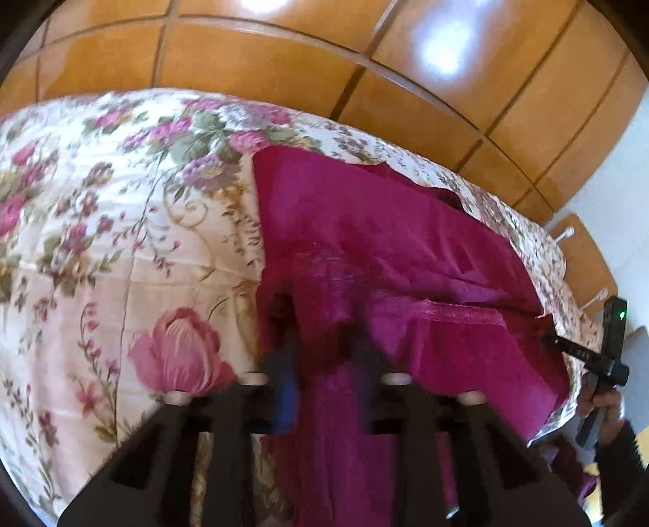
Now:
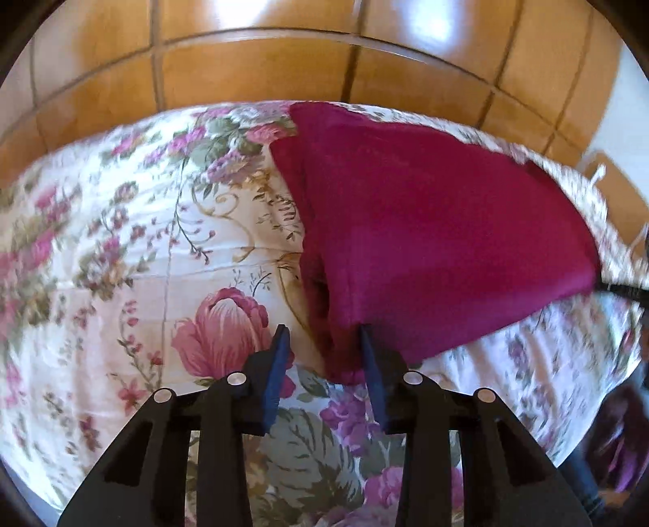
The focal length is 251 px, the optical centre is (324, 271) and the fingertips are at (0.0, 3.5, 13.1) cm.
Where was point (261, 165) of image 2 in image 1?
[237, 177]
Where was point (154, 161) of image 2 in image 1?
[133, 146]
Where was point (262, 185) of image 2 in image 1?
[233, 202]
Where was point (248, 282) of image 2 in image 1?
[206, 305]
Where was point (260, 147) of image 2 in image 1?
[239, 156]
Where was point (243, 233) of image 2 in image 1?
[207, 251]
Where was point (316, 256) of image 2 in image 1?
[279, 289]
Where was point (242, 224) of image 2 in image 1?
[206, 241]
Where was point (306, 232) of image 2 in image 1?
[267, 262]
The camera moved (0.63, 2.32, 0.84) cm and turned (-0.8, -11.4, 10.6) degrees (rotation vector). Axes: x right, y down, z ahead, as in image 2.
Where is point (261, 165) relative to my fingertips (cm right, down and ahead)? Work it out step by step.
Same point in image 1: (237, 177)
Lens distortion: too large to triangulate
Depth ≈ 23.0 cm
Right of the camera ≈ -6.4 cm
Down from the camera ≈ -10.7 cm
From the fingertips = (right, down, depth) - fingertips = (-6.4, -10.7, 23.0) - (0.0, 3.5, 13.1) = (-6.4, -14.2, 9.9) cm
Would closing now pinch that exact spot? no
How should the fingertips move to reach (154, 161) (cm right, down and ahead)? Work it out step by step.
Same point in image 1: (133, 146)
Lens distortion: too large to triangulate
Depth ≈ 21.6 cm
Right of the camera ≈ -19.4 cm
Down from the camera ≈ -12.5 cm
From the fingertips = (right, down, depth) - fingertips = (-19.4, -12.5, 21.6) - (0.0, 3.5, 13.1) = (-19.4, -16.0, 8.5) cm
Would closing now pinch that exact spot? no
